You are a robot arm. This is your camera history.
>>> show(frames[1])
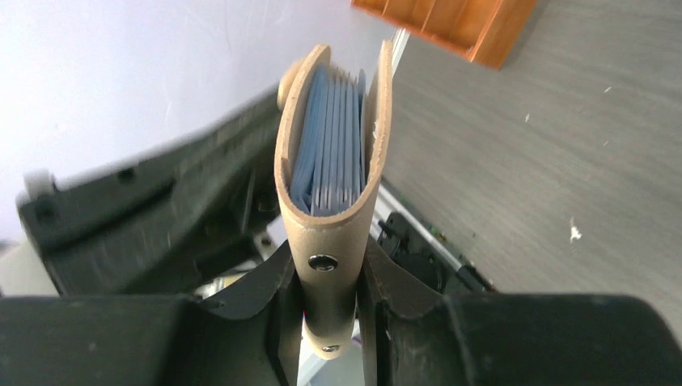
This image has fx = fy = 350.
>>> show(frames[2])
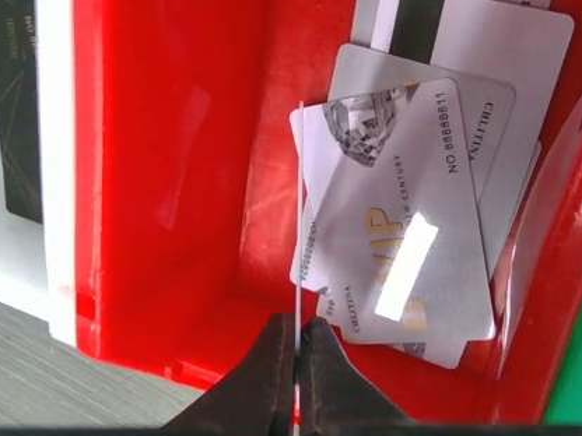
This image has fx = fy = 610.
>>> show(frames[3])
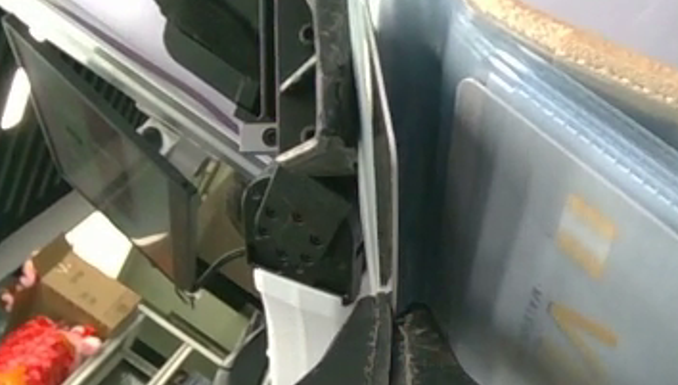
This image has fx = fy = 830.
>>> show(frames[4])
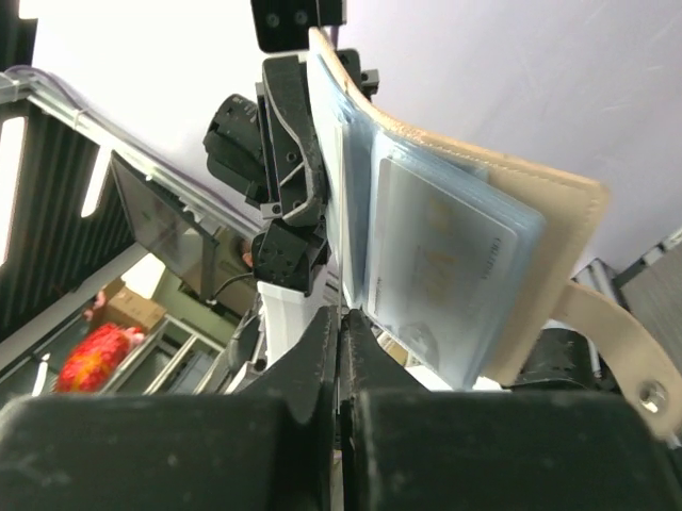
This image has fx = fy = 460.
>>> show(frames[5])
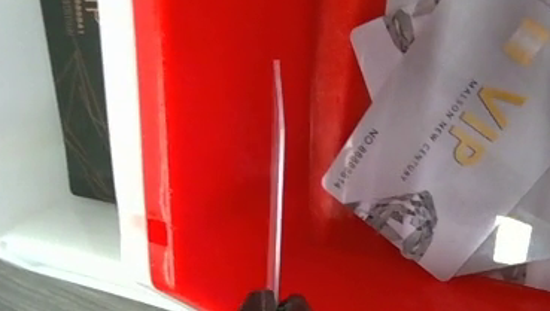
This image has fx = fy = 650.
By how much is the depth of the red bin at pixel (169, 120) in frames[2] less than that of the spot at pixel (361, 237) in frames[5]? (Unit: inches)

2.1 inches

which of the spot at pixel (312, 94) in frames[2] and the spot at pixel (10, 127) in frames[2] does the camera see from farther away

the spot at pixel (10, 127) in frames[2]

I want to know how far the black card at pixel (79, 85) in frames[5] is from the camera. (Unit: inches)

10.5 inches

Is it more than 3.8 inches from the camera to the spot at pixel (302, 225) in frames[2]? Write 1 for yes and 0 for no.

1

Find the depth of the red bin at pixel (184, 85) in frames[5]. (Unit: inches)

6.4 inches

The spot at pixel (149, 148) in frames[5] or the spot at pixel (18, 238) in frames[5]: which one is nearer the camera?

the spot at pixel (149, 148) in frames[5]

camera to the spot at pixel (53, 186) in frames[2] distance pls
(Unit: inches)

6.1 inches

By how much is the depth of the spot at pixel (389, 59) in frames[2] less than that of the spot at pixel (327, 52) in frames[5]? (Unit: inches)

1.4 inches

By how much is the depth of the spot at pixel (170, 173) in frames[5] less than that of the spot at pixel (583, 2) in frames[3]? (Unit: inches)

17.9 inches

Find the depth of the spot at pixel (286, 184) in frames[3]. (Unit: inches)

14.1 inches

